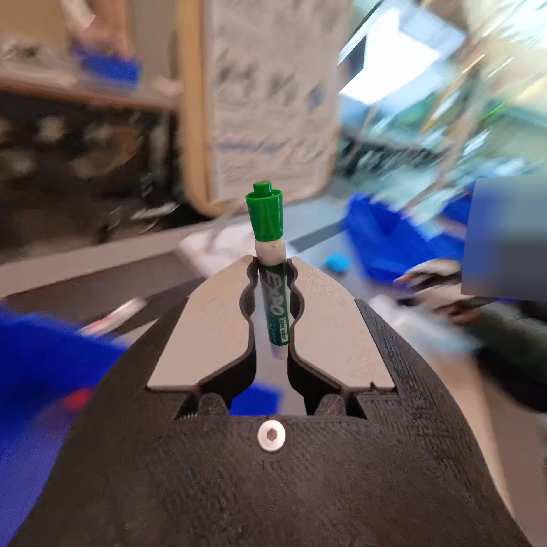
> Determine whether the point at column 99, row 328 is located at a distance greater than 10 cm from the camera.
yes
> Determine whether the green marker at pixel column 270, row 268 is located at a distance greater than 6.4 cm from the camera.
yes
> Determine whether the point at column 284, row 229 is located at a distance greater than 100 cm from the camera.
no
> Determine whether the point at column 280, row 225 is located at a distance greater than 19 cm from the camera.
no
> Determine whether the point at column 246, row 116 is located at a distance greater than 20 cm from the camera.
yes
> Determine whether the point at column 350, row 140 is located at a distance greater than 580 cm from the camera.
no
